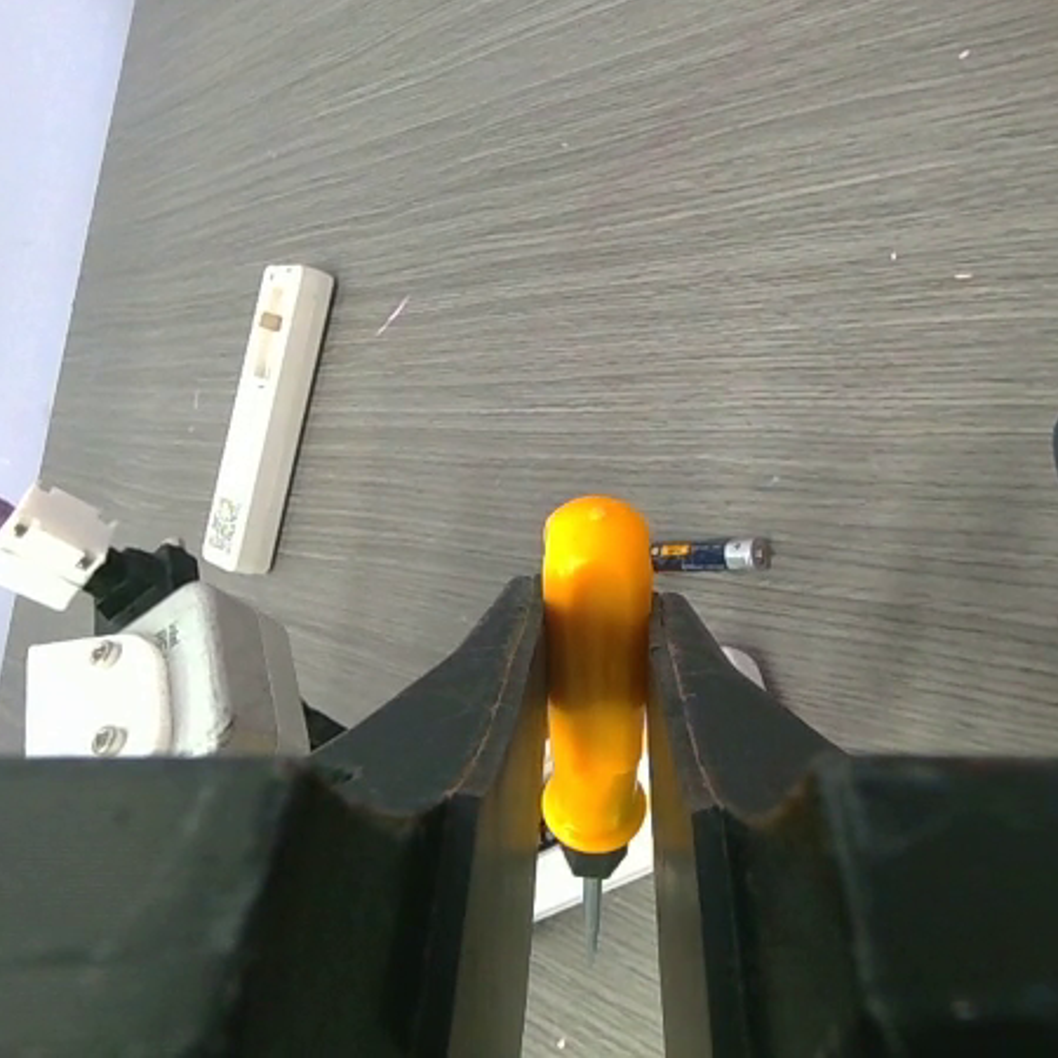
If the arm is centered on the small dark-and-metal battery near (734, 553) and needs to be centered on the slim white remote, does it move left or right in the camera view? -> Left.
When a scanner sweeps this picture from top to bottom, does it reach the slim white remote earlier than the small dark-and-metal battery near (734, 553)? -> Yes.
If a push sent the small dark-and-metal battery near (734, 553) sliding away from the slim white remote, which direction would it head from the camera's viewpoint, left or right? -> Right.
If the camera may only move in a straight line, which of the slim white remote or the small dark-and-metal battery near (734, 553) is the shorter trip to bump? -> The small dark-and-metal battery.
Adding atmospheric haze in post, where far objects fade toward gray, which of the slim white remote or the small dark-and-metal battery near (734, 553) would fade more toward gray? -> The slim white remote.
